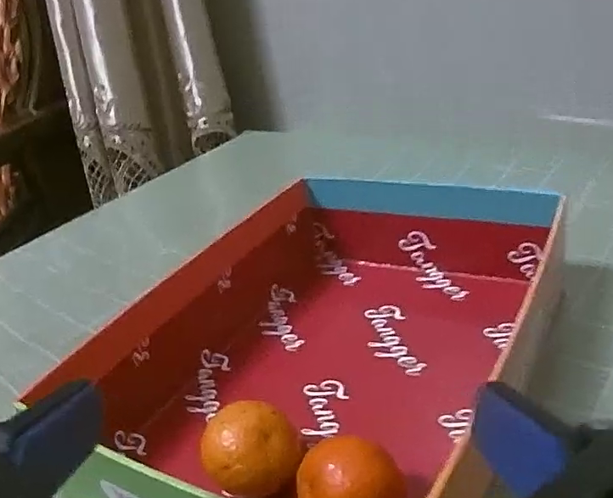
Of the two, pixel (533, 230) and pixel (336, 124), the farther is pixel (336, 124).
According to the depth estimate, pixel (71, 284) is 0.452 m from the camera.
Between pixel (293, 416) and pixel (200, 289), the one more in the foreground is pixel (293, 416).
